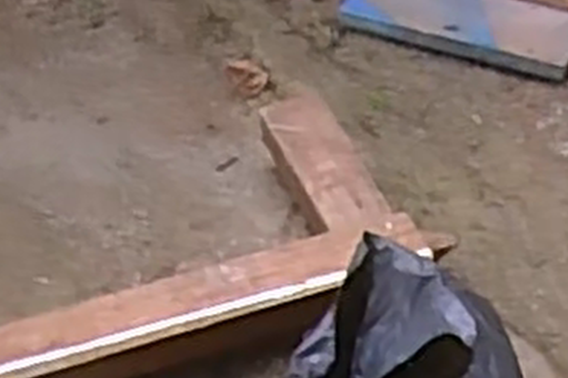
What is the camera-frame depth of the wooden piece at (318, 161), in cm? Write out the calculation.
Edges: (289, 94), (366, 226)
Real size across the view ≈ 13.6 cm
Size in the image = √((366 − 289)² + (226 − 94)²) = 153 px
Focal length ≈ 1130 px
Distance from the camera = focal length × real size / size in the image = 1130 × 13.6 / 153 = 100.4 cm
